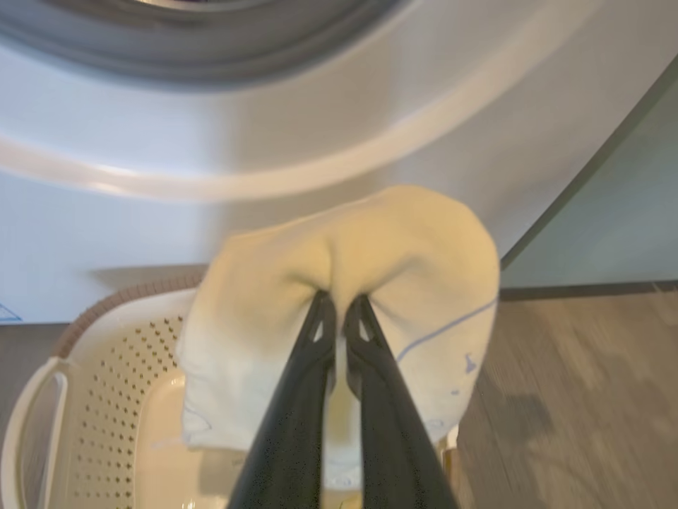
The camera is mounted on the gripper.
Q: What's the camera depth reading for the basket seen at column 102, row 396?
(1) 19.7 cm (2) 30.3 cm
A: (2)
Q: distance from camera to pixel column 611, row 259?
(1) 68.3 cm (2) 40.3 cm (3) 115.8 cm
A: (2)
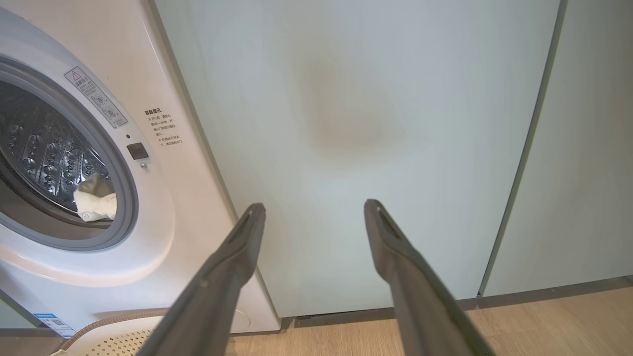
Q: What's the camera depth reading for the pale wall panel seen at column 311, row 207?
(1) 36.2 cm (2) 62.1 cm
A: (1)
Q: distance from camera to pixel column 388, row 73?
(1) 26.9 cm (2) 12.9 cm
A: (1)
